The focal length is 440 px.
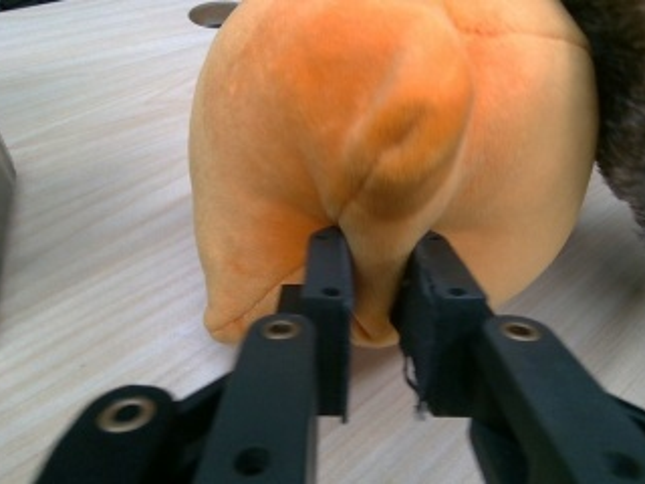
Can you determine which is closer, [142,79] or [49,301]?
[49,301]

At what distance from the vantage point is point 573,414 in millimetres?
52

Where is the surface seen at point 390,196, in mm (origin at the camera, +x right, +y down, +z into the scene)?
(13, -9, 85)

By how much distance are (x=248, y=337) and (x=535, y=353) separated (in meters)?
0.044

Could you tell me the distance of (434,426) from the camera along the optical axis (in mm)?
145

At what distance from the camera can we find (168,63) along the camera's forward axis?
0.289m

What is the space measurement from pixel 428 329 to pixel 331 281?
20 mm

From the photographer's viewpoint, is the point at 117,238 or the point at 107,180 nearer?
the point at 117,238

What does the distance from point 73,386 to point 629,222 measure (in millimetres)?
254

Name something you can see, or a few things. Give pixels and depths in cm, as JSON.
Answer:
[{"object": "orange plush", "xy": [383, 152], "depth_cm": 8.2}]

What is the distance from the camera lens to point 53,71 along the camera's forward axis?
0.905ft

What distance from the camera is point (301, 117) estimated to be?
8.7 cm

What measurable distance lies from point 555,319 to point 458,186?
115mm

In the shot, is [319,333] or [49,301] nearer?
[319,333]

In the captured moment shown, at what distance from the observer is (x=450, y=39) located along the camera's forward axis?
3.19 inches

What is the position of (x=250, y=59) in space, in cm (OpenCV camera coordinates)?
(-1.5, -3.8, 9.0)

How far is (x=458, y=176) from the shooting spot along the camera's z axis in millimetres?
89

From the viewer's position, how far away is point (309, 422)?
0.179ft
